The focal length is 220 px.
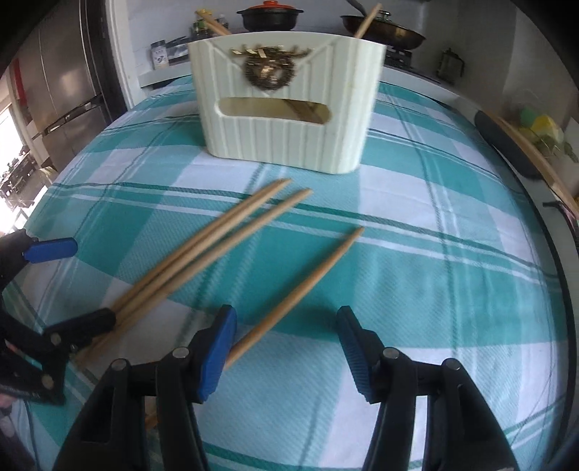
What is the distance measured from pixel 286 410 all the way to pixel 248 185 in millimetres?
167

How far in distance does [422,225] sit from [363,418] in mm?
152

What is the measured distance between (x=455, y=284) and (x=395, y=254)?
57 millimetres

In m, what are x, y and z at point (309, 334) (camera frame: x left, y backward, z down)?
(-0.014, -0.117, 0.046)

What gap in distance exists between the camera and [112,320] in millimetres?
102

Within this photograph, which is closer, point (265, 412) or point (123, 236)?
point (265, 412)

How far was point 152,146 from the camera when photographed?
0.233 metres

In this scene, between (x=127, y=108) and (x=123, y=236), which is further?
(x=127, y=108)

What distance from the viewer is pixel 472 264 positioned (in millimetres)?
140

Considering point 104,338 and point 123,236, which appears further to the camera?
point 123,236

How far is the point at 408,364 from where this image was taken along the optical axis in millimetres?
62

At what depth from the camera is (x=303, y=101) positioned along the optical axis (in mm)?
138

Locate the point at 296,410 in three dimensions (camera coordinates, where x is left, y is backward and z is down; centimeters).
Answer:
(-0.6, -9.3, 8.2)

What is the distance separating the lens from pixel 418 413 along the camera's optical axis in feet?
0.280

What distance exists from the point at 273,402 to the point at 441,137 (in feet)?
1.374

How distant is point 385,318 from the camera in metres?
0.121

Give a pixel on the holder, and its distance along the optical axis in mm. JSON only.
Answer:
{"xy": [290, 101], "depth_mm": 144}

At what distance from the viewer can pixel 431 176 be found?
201 millimetres
